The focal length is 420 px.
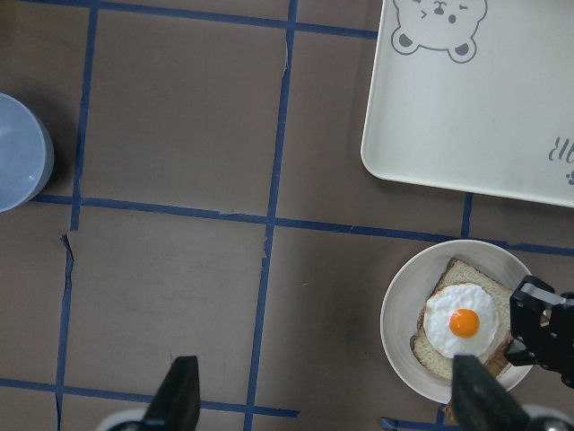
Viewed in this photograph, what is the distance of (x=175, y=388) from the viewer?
123 millimetres

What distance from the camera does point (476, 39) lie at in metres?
0.50

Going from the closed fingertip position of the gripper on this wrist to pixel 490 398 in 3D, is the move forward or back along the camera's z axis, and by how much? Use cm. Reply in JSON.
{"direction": "back", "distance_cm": 4.3}

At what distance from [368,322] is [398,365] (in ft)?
0.20

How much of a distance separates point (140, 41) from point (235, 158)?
182 mm

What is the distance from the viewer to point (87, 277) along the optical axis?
0.52 m

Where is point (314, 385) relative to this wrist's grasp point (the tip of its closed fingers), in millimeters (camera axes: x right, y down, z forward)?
(19, 154, 362)

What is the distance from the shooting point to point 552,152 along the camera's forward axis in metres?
0.51

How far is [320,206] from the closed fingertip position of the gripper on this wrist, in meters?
0.36

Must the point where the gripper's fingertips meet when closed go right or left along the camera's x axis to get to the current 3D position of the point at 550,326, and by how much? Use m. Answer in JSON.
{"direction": "right", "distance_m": 0.192}

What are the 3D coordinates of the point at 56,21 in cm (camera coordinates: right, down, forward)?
(-28.2, -23.7, 50.3)

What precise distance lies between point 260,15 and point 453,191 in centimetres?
31.9

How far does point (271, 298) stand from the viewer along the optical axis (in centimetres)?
51.7

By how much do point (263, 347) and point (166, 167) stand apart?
0.829 feet

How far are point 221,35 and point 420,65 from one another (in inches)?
9.57

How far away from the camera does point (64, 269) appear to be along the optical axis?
51.4 centimetres

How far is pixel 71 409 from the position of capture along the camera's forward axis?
1.711 ft

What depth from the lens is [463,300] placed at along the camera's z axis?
1.605 feet

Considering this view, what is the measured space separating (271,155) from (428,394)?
1.129ft

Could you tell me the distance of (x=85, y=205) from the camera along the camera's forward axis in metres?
0.51

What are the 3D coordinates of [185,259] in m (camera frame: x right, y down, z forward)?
(-0.129, 0.052, 0.515)

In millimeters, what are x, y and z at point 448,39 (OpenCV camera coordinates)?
(193, -216, 504)

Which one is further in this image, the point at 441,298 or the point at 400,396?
the point at 400,396
